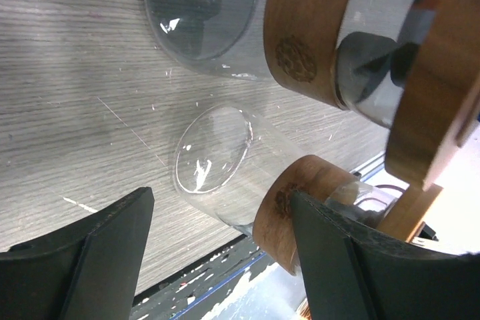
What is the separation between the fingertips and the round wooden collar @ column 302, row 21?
3.5 in.

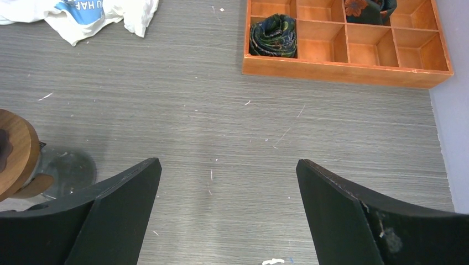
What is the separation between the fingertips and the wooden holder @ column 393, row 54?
16.1 in.

